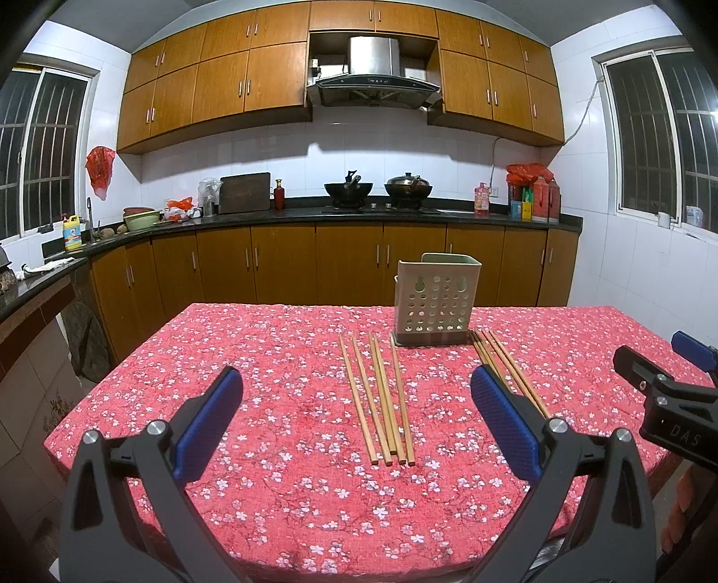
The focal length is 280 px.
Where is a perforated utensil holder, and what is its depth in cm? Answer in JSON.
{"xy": [435, 292], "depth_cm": 42.1}
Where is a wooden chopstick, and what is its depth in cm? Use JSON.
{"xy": [355, 393], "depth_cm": 33.5}
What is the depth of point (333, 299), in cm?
165.9
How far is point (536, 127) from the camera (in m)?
1.50
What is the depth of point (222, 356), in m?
0.40
